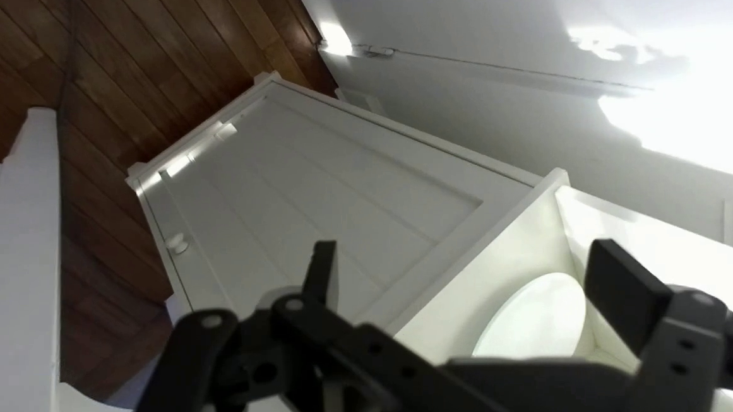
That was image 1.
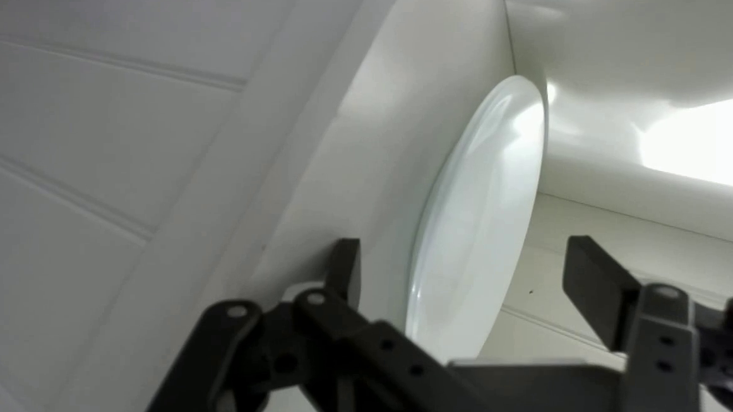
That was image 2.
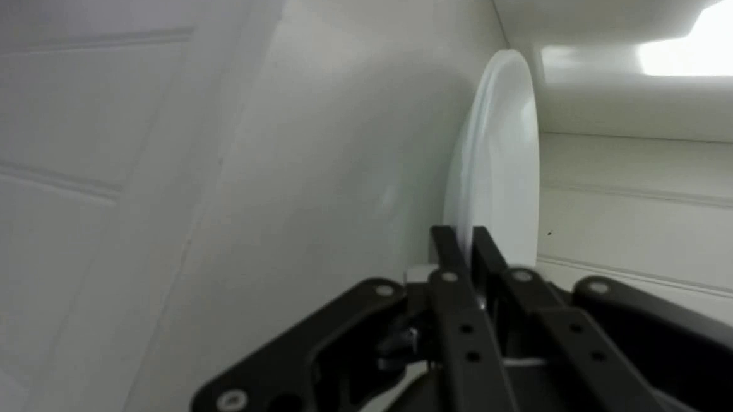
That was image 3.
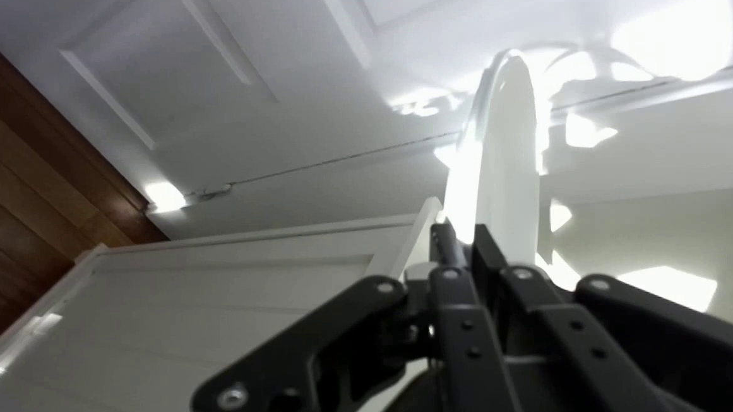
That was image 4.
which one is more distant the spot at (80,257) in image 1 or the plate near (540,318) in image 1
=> the spot at (80,257) in image 1
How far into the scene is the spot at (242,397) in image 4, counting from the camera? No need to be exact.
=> 3 inches
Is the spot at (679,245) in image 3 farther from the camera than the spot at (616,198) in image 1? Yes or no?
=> no
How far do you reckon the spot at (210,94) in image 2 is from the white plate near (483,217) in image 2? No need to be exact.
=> 6 inches
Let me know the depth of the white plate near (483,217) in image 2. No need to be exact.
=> 10 inches
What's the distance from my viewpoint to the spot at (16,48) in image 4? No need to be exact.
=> 34 inches
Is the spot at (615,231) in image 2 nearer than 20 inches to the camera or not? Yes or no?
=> yes
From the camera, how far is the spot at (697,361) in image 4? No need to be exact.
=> 4 inches
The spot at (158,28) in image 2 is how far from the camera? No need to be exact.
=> 9 inches
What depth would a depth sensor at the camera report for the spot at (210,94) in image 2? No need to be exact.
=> 7 inches
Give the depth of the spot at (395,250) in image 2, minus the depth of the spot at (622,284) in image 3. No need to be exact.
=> 3 inches
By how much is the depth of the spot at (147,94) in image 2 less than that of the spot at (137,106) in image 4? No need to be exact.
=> 25 inches
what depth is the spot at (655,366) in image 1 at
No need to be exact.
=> 3 inches
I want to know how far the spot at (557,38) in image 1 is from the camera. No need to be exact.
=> 22 inches
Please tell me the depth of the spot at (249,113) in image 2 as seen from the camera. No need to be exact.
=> 6 inches
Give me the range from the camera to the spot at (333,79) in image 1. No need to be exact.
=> 50 inches
